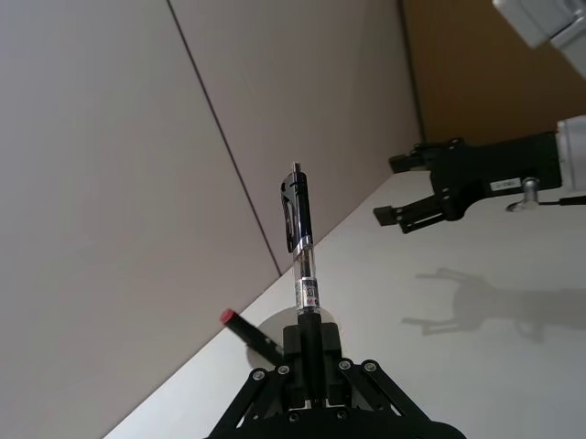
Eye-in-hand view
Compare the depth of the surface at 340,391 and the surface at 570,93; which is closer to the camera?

the surface at 340,391

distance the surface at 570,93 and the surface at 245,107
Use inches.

25.4 inches

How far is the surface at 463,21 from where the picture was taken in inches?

30.3 inches

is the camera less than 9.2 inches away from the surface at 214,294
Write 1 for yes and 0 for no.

0

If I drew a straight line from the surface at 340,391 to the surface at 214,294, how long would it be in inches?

16.3 inches

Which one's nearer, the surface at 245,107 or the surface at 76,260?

the surface at 76,260

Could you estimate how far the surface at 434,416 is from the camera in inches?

13.2 inches

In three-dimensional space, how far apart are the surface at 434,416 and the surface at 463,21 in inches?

30.7 inches

